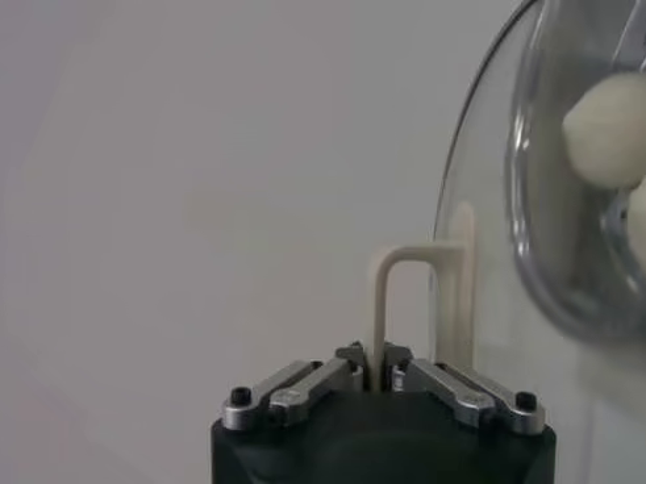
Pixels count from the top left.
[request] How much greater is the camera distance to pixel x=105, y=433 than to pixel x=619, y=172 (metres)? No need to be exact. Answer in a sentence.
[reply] With pixel x=619, y=172 set to zero depth, pixel x=105, y=433 sits at 0.32 metres.
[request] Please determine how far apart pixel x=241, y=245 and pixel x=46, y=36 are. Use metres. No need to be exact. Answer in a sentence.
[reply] Measured point to point, pixel x=241, y=245 and pixel x=46, y=36 are 0.38 metres apart.
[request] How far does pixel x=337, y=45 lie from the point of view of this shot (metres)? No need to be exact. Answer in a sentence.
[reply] The depth of pixel x=337, y=45 is 0.55 metres.
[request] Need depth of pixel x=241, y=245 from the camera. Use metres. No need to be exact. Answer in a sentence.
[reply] The distance between the camera and pixel x=241, y=245 comes out to 0.56 metres.
